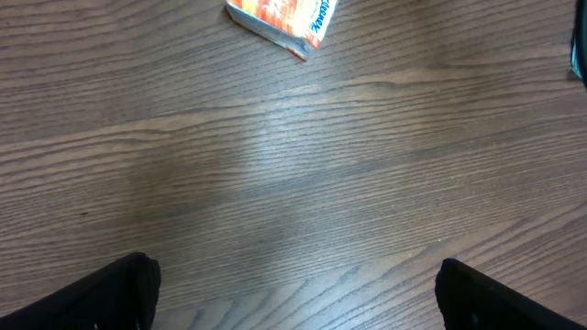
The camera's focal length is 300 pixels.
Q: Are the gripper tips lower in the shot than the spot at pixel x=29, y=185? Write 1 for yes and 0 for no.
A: 1
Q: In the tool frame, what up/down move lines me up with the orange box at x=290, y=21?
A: up: 7.2 cm
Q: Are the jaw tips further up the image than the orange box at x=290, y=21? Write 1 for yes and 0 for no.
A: 0
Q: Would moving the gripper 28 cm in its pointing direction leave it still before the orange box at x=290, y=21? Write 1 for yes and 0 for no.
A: 0
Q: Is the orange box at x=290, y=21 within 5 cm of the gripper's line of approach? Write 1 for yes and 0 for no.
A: 0
